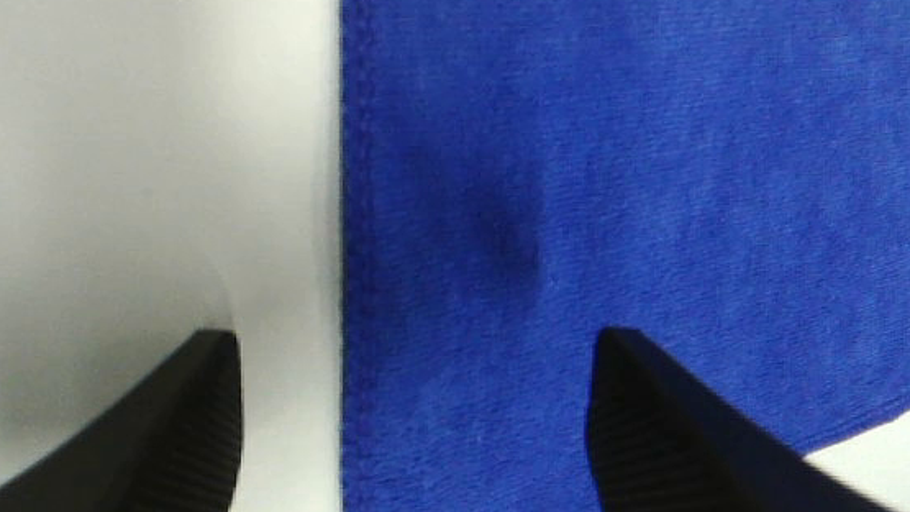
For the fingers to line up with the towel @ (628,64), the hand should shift 4.1 cm right.
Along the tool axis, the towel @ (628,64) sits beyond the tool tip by 4.5 cm.
